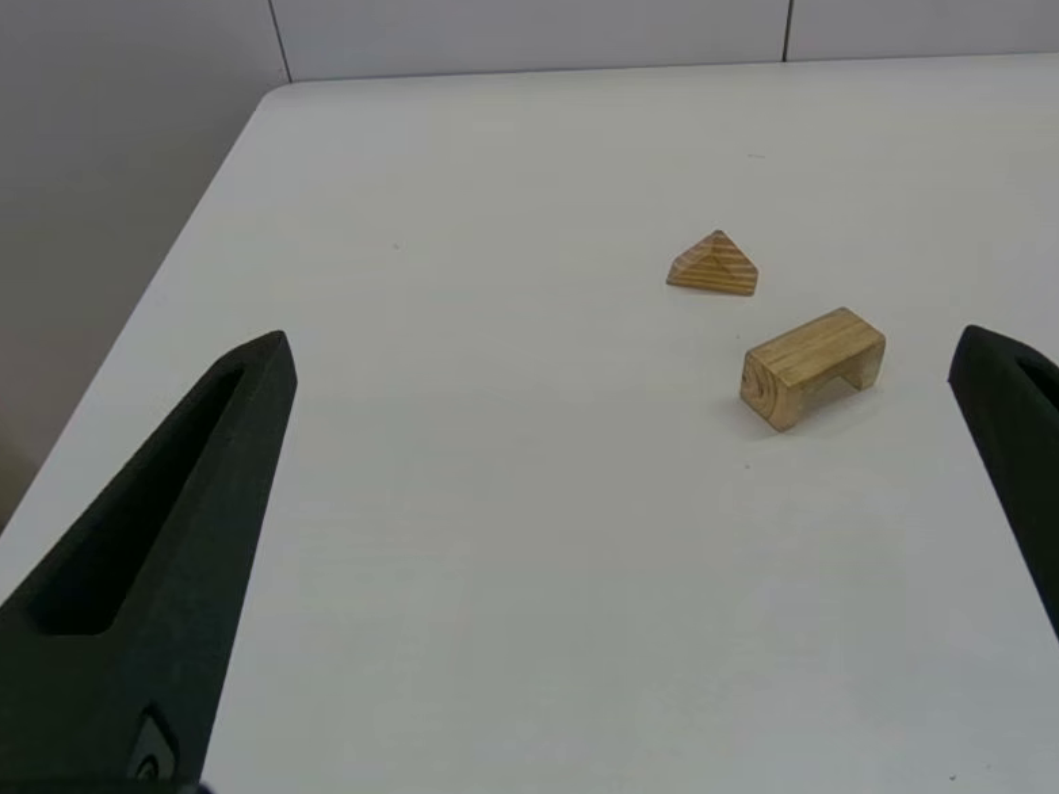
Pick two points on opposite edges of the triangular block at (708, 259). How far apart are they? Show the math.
Actual size ≈ 4.1 cm
Endpoints: (680, 255), (755, 266)
Apparent size = √((755 − 680)² + (266 − 255)²) = 76 px
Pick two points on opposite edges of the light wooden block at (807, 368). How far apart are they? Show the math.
Actual size ≈ 6.8 cm
Endpoints: (745, 402), (878, 332)
Apparent size = √((878 − 745)² + (402 − 332)²) = 150 px
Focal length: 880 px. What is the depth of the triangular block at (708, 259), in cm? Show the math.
Depth = focal length × actual size / apparent size = 880 × 4.1 / 76 = 47.5 cm
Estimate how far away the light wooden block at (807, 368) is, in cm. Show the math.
Depth = focal length × actual size / apparent size = 880 × 6.8 / 150 = 39.9 cm
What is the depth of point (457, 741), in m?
0.297
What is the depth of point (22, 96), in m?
0.713
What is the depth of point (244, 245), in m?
0.529
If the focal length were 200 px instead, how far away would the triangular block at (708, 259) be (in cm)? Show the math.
Depth = focal length × actual size / apparent size = 200 × 4.1 / 76 = 10.8 cm
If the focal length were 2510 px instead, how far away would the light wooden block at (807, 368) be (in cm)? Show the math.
Depth = focal length × actual size / apparent size = 2510 × 6.8 / 150 = 113.8 cm
